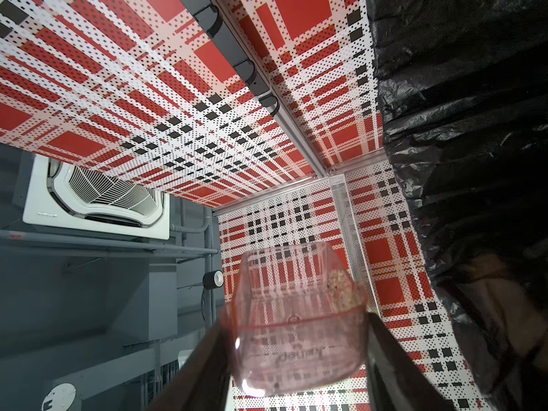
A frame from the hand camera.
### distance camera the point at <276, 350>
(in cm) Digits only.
9.2

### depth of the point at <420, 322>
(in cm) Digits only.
63.7

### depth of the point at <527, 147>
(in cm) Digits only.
15.4

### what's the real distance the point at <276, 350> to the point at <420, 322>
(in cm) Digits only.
74.1

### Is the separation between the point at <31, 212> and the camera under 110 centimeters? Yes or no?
No

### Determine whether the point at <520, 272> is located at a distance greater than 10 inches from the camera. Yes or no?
No

